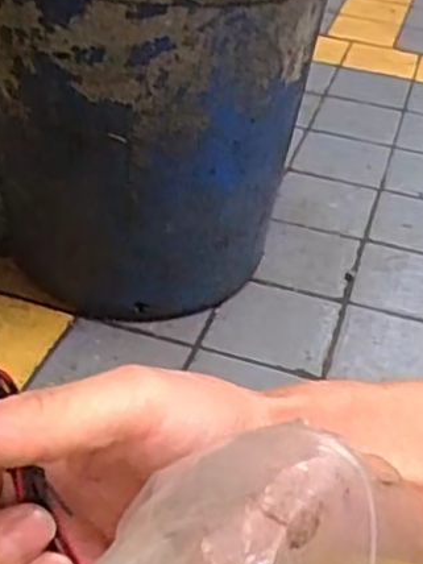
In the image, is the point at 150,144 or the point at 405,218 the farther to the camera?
the point at 405,218

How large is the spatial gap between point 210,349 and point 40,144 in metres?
0.32

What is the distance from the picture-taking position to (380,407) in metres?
0.32

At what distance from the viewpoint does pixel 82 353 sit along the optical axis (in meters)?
0.95

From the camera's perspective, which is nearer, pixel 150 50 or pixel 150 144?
pixel 150 50

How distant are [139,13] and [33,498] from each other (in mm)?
556

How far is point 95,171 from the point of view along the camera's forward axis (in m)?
0.86

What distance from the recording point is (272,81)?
85.2 centimetres

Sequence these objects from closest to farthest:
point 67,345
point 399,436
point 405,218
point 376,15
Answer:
1. point 399,436
2. point 67,345
3. point 405,218
4. point 376,15

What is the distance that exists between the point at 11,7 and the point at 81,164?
0.560 ft

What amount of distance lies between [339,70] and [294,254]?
0.66 m

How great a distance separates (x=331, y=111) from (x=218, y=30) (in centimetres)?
79.0

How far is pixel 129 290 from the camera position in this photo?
3.201 ft

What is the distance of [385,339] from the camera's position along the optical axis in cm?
103.8

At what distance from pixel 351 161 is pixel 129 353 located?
59.9cm

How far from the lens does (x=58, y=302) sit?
3.365 feet

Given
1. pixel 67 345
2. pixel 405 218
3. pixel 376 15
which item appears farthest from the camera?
pixel 376 15

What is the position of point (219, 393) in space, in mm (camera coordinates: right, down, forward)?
(3, 40, 290)

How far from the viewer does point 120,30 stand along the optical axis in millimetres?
748

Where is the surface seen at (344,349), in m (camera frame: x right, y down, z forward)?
(0.164, 0.084, 1.001)

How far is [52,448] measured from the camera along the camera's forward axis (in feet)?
0.81

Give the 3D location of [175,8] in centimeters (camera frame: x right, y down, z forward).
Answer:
(-3.2, -24.8, 73.6)
